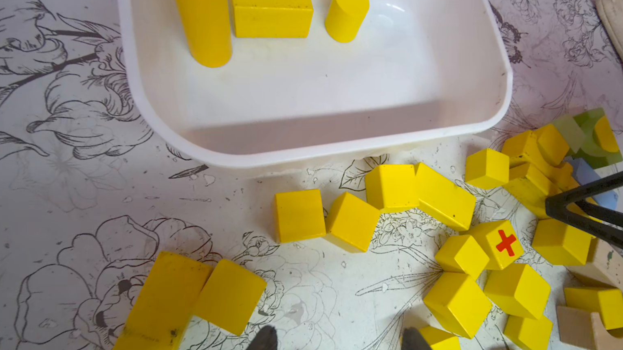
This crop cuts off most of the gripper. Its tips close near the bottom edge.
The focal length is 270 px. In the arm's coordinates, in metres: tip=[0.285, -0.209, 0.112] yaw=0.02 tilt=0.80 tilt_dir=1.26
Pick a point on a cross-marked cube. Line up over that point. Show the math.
Cross-marked cube: at (505, 242)
Going straight down, the gripper lands at: (294, 307)
Gap right in the picture: about 0.160 m
Gap up in the picture: about 0.043 m
Picture right, in the arm's axes = (cos(yaw), sin(yaw)) = (cos(0.02), sin(0.02)) = (1.000, 0.020)
Picture up, in the arm's axes = (-sin(yaw), cos(yaw)) = (-0.020, 1.000)
Move = gap right * picture right + gap up * picture up = 0.160 * (1.000, 0.020) + 0.043 * (-0.020, 1.000) = (0.159, 0.046) m
New position = tip + move = (0.285, -0.209) + (0.159, 0.046) = (0.444, -0.163) m
Length of the move = sqrt(0.159^2 + 0.046^2) = 0.166 m
Lined up already (within 0.02 m)? 0.166 >= 0.02, so no
